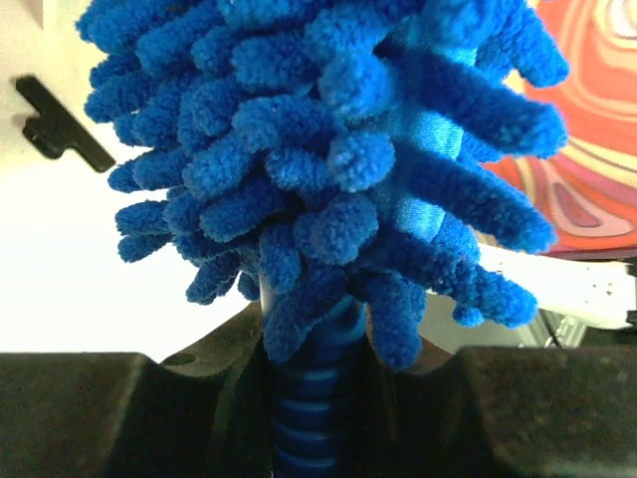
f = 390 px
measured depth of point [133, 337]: 38.0 cm
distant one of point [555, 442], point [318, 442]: point [318, 442]
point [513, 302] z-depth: 6.2 cm
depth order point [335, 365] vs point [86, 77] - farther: point [86, 77]
